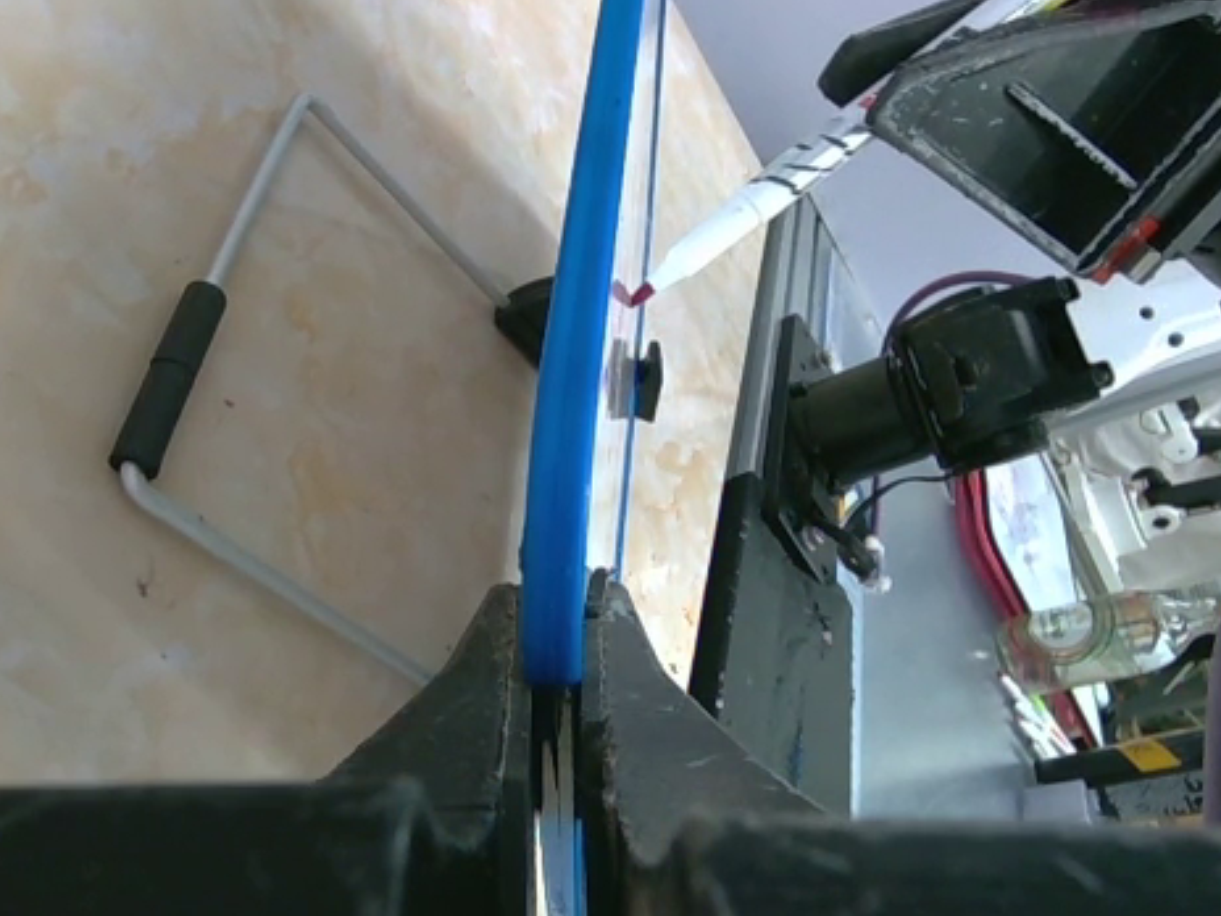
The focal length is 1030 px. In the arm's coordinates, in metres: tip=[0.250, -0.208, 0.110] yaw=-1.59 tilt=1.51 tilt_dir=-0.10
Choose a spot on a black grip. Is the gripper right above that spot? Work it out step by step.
Black grip: pixel (185, 340)
Spot straight below the gripper: (154, 753)
Offset right in the picture ≈ -0.020 m, ignoring height (the point only appears right of the landing spot because of the viewpoint)
Offset up in the picture ≈ 0.091 m
Picture right, in the arm's axes = (cos(yaw), sin(yaw)) = (cos(-1.59), sin(-1.59)) = (-0.019, -1.000)
Picture up, in the arm's axes = (-sin(yaw), cos(yaw)) = (1.000, -0.019)
Move = offset right × picture right + offset up × picture up = -0.020 × (-0.019, -1.000) + 0.091 × (1.000, -0.019) = (0.091, 0.018) m
Target = tip + move = (0.250, -0.208) + (0.091, 0.018) = (0.341, -0.190) m
Length of the move = √(0.091² + 0.018²) = 0.093 m
Lined up (within 0.02 m)? 0.093 ≥ 0.02, so no
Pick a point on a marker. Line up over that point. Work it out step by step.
Marker: pixel (840, 138)
Spot straight below the gripper: (154, 753)
Offset right in the picture ≈ 0.049 m
Offset up in the picture ≈ 0.123 m
Picture right, in the arm's axes = (cos(yaw), sin(yaw)) = (cos(-1.59), sin(-1.59)) = (-0.019, -1.000)
Picture up, in the arm's axes = (-sin(yaw), cos(yaw)) = (1.000, -0.019)
Move = offset right × picture right + offset up × picture up = 0.049 × (-0.019, -1.000) + 0.123 × (1.000, -0.019) = (0.122, -0.051) m
Target = tip + move = (0.250, -0.208) + (0.122, -0.051) = (0.372, -0.259) m
Length of the move = √(0.122² + (-0.051)²) = 0.132 m
Lined up to begin with (within 0.02 m)? 0.132 ≥ 0.02, so no
